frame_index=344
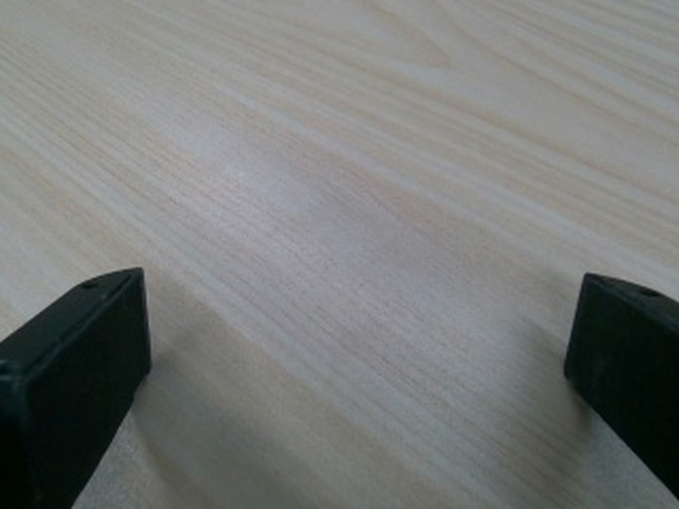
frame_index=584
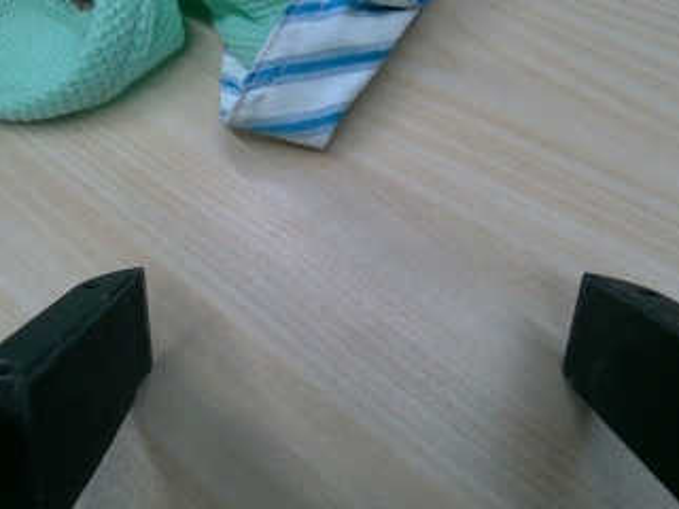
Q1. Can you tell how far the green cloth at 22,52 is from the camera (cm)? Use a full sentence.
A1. Looking through the camera, the green cloth at 22,52 is about 13.9 cm away.

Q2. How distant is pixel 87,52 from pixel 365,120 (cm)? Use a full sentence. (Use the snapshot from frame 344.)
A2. Measured point to point, pixel 365,120 and pixel 87,52 are 9.2 cm apart.

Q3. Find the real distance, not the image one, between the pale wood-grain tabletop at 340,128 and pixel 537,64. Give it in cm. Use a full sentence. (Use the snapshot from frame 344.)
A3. The real-world distance between the pale wood-grain tabletop at 340,128 and pixel 537,64 is approximately 6.8 cm.

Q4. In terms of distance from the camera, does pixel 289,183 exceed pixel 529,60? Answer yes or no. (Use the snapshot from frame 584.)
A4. No

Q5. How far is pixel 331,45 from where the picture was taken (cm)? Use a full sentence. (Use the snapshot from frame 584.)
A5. The distance from the camera to pixel 331,45 is 11.6 cm.

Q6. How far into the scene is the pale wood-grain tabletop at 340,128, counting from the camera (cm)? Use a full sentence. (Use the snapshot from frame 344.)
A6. The camera depth at the pale wood-grain tabletop at 340,128 is 13.1 cm.

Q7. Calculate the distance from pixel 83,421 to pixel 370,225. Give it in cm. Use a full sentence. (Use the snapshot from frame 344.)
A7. A straight line from pixel 83,421 to pixel 370,225 would be 7.7 cm long.

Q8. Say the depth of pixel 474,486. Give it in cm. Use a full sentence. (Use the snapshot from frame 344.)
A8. Relative to the camera, pixel 474,486 sits at a depth of 9.1 cm.

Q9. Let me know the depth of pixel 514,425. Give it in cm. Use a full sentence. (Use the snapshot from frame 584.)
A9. Pixel 514,425 is at a depth of 9.7 cm.

